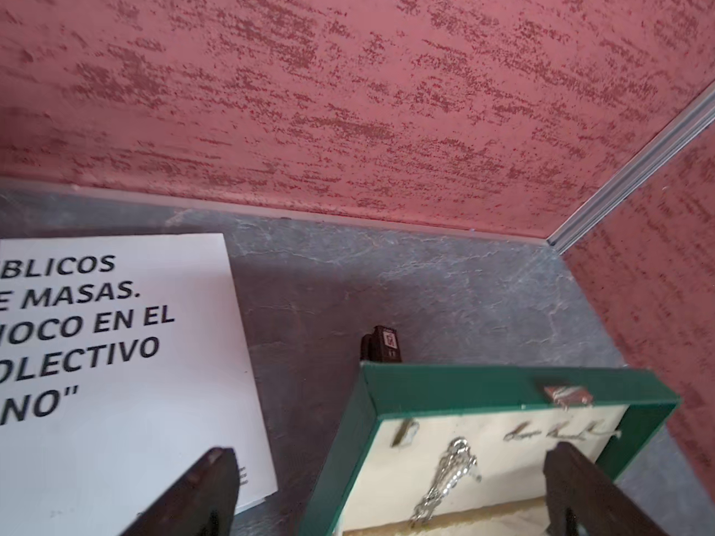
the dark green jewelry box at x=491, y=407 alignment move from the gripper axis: 49 millimeters right; 56 millimeters down.
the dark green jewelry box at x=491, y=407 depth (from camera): 180 millimeters.
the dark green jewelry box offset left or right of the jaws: 49 millimeters right.
